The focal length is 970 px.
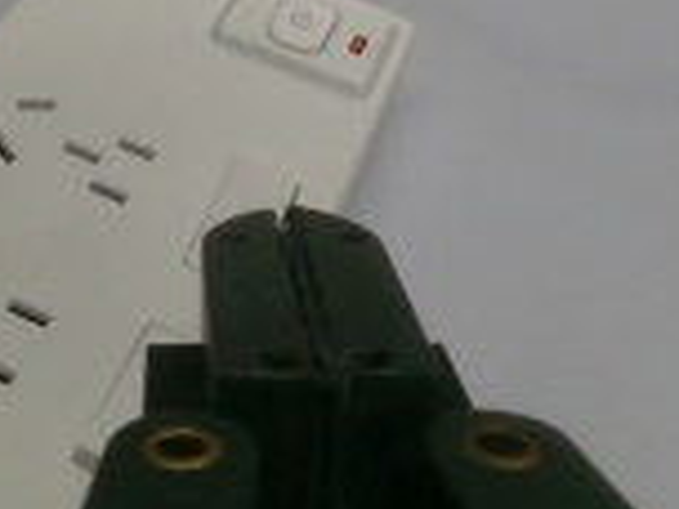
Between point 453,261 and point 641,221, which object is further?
point 641,221

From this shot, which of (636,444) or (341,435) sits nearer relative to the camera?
(341,435)

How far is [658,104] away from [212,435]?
9.20 inches

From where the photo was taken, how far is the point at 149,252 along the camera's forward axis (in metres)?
0.181

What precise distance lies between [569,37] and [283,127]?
0.379 ft

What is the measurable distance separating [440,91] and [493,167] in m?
0.027

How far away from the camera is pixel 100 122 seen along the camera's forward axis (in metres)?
0.196

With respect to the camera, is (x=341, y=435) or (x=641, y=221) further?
(x=641, y=221)

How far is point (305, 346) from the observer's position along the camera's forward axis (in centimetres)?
8.4

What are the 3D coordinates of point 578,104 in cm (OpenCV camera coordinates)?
(6.3, -4.0, 27.2)

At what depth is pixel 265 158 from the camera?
0.201m

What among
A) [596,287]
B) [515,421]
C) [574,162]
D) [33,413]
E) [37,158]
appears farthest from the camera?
[574,162]

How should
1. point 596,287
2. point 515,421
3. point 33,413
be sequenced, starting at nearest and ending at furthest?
point 515,421, point 33,413, point 596,287

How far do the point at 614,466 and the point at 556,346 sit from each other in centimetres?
2.8

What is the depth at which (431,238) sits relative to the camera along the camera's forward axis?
233 mm

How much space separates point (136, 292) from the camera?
0.175 metres

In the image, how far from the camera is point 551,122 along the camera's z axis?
26.5cm

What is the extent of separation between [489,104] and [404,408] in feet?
0.636

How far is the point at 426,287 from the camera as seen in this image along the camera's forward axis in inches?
8.83

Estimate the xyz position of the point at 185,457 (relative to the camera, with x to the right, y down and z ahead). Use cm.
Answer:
(-1.2, 1.6, 7.4)

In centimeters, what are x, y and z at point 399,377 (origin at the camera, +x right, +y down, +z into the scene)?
(0.5, 1.0, 8.0)

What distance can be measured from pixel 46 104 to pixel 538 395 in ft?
0.396

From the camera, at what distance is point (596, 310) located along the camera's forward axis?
0.233m
